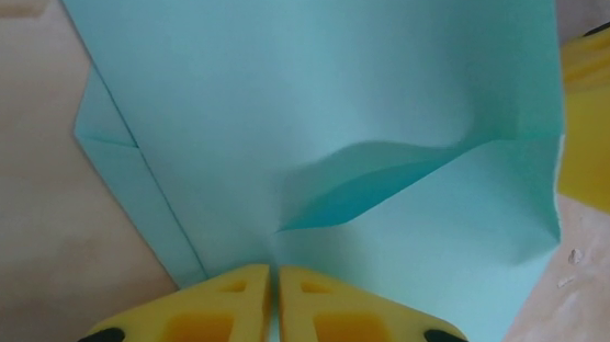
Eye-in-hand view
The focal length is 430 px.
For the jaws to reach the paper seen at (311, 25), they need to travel 1 cm right, 5 cm up and 2 cm forward.
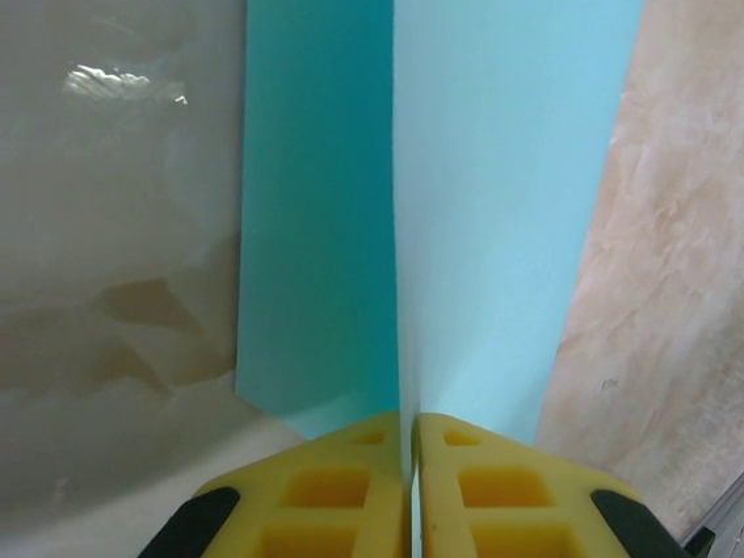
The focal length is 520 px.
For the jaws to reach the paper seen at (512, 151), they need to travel 2 cm right, 4 cm up and 5 cm forward.
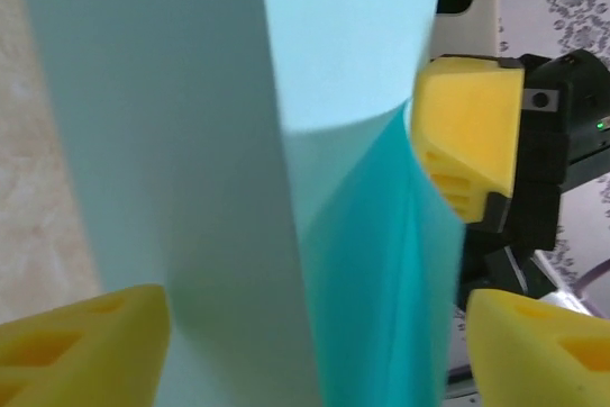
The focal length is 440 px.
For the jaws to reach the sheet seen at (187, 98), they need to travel 2 cm left, 5 cm up and 0 cm forward.
